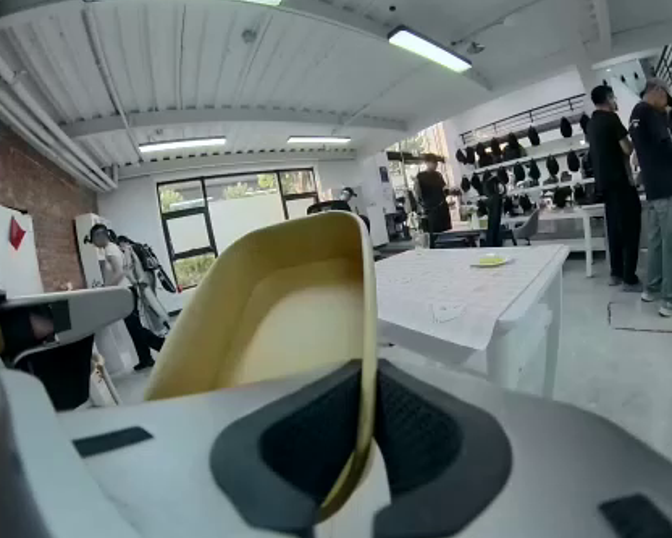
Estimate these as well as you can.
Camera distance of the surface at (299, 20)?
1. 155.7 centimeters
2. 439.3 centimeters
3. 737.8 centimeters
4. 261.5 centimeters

1

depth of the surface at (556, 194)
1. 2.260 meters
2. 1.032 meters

1

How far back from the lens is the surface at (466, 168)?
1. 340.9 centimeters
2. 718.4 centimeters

1

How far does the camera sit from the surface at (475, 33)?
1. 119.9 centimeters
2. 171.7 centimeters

2

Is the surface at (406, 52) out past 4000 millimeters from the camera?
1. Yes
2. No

2

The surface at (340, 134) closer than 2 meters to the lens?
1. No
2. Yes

1

